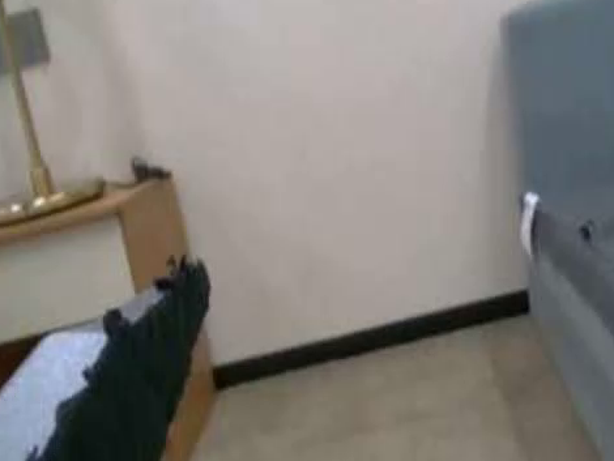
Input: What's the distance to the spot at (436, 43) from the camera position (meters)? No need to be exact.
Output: 1.51
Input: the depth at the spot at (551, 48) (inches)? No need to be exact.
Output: 52
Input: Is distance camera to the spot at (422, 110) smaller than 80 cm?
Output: no
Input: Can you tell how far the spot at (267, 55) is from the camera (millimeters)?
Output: 1559
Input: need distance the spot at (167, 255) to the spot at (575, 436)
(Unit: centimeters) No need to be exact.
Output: 92
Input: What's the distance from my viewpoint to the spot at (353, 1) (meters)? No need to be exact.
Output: 1.52
